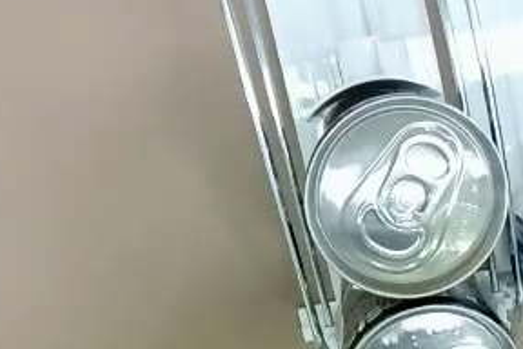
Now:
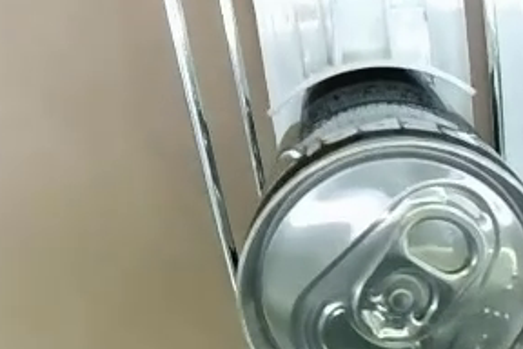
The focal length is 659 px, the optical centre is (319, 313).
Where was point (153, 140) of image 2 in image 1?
[208, 168]
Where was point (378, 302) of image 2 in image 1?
[394, 203]
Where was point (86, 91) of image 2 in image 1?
[153, 133]
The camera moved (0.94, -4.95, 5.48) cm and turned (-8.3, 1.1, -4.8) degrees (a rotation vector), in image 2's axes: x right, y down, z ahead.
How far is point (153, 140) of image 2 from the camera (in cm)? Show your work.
Match in image 1: (208, 168)
Lens distortion: too large to triangulate
Depth by eye ≈ 21.7 cm
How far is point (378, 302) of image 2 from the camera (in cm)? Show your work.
Match in image 1: (394, 203)
Lens distortion: small
Corrected for the turn = (394, 203) rotated by (8.3, -1.1, 4.8) degrees = (397, 109)
Disparity in y = 109 - 302 = -193 px
Pixels from centre = 109 - 313 = -204 px
Depth = (focal length * move down - pixels from centre * move ahead) / disparity = (659 * (-4.95) - (-204) * 5.48) / (-193) = (-3262.05 - (-1117.92)) / (-193) = -2144.13 / (-193) = 11.1 cm
